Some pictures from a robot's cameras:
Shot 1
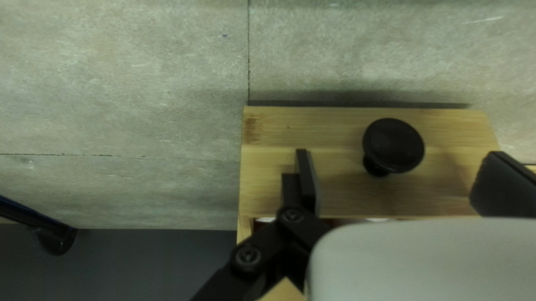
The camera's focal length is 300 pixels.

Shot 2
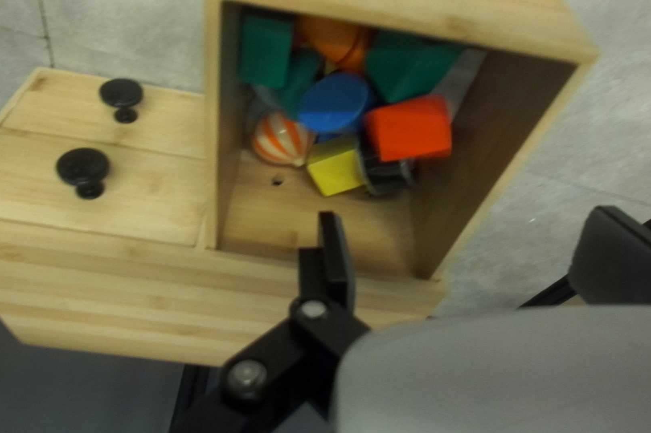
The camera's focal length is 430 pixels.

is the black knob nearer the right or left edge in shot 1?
Right
